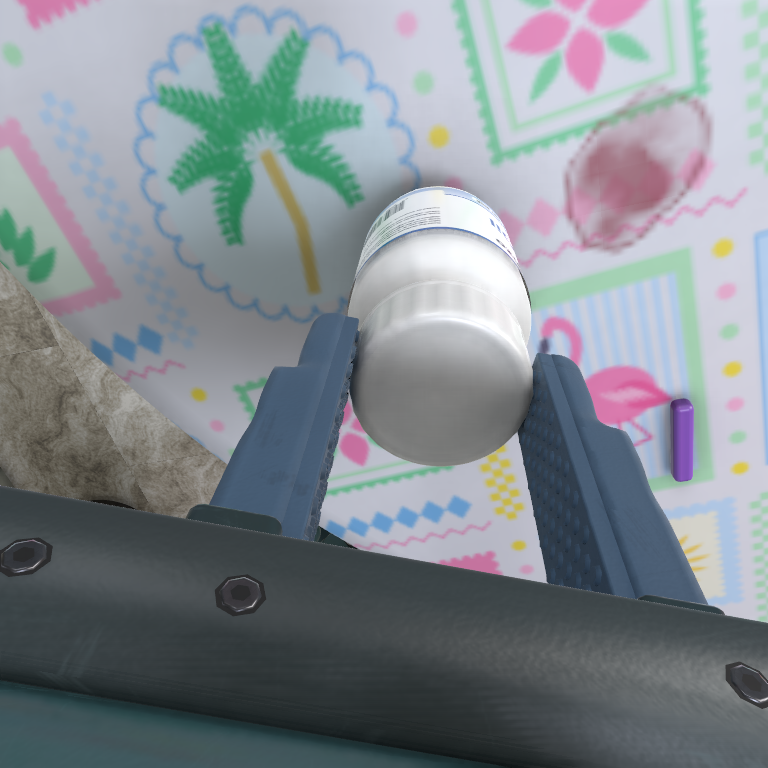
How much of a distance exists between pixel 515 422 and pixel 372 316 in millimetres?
42

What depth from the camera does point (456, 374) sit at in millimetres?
138

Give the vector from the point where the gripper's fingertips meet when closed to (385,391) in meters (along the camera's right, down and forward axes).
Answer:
(-0.014, 0.005, -0.011)

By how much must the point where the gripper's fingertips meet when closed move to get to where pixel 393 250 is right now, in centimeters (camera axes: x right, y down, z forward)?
(-1.1, -3.2, 1.0)

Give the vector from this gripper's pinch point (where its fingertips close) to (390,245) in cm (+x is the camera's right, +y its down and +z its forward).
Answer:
(-1.2, -3.4, 1.5)

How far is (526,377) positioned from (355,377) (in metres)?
0.04

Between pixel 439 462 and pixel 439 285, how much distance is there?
4.3 centimetres

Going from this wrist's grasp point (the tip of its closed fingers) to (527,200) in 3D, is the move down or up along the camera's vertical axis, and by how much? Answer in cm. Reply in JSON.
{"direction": "up", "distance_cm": 6.8}

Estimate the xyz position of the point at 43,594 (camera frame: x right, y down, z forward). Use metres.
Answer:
(-0.031, 0.019, 0.055)

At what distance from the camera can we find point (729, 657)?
0.06 metres

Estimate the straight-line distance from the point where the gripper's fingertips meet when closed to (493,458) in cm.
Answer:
16.4

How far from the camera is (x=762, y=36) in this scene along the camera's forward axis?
20.5 cm

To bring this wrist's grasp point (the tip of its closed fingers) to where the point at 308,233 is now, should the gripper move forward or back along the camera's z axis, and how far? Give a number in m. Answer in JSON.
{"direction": "forward", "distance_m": 0.101}

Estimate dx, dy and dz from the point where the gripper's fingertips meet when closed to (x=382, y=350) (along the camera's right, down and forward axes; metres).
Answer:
(-0.014, -0.004, -0.017)

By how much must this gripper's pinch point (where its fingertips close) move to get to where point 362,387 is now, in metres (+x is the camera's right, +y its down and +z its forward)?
(-0.019, 0.004, -0.011)

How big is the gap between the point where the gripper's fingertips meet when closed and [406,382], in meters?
0.02

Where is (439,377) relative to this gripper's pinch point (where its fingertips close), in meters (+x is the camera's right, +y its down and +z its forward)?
(-0.001, 0.002, -0.014)

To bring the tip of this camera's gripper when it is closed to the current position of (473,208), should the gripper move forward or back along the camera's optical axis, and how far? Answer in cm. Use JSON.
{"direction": "forward", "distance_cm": 3.7}

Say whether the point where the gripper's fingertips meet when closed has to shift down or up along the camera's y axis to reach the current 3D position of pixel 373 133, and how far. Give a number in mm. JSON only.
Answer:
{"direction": "up", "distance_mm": 91}

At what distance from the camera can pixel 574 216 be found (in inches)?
9.48
